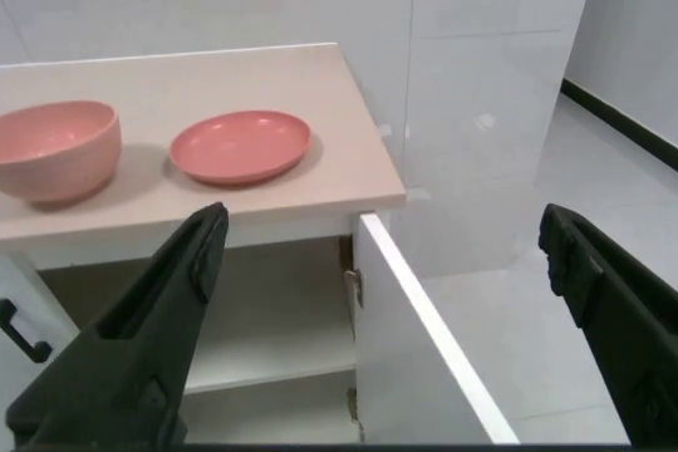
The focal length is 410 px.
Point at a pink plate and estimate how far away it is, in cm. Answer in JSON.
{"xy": [241, 146], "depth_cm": 50.6}
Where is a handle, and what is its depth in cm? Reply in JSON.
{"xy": [4, 309], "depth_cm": 46.5}
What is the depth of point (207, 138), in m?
0.518
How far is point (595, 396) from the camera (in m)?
0.973
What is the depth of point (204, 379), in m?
0.647
